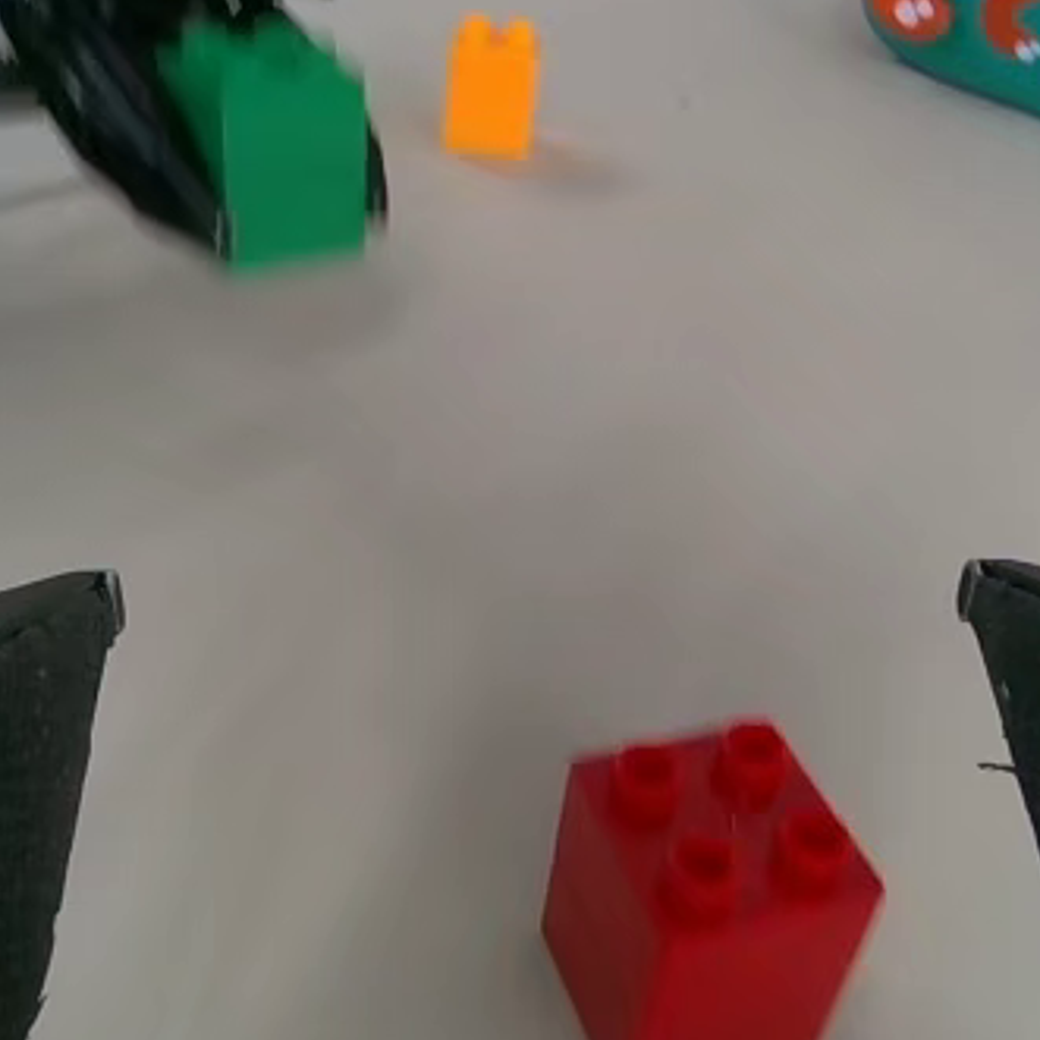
the yellow-orange cube at 494,89 estimated length: 4.8 centimetres
the yellow-orange cube at 494,89 breadth: 3.3 centimetres
